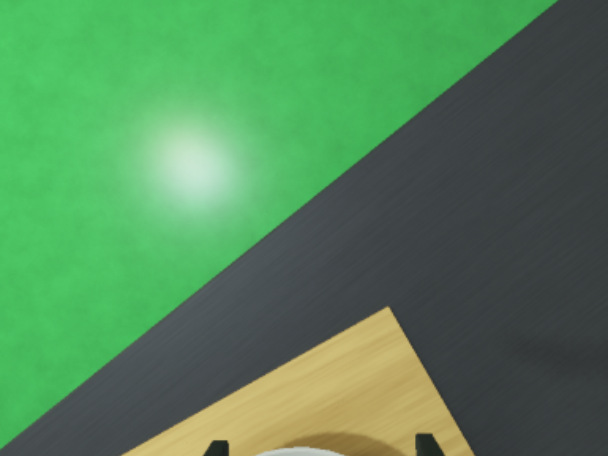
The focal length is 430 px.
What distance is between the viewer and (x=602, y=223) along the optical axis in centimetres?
32.6

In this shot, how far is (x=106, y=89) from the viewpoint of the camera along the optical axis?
98.4 centimetres

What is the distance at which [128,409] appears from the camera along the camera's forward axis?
369 millimetres

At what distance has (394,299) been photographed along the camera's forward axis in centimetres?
34.4

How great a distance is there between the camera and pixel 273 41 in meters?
0.946

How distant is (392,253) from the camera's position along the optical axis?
1.116 feet

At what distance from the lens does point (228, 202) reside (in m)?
0.989

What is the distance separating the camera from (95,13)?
969 mm

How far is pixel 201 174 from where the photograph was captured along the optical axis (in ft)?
3.238
